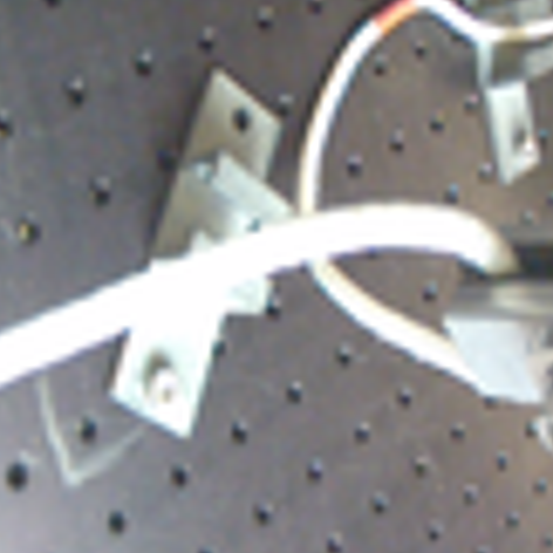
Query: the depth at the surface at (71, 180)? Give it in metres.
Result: 0.217 metres
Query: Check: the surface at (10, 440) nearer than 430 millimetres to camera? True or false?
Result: True
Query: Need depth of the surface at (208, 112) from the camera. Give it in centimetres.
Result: 23.9 centimetres
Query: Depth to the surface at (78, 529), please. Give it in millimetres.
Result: 216 millimetres
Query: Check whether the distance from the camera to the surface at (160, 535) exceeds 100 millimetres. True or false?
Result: True
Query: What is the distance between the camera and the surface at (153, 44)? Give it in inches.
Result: 9.1 inches
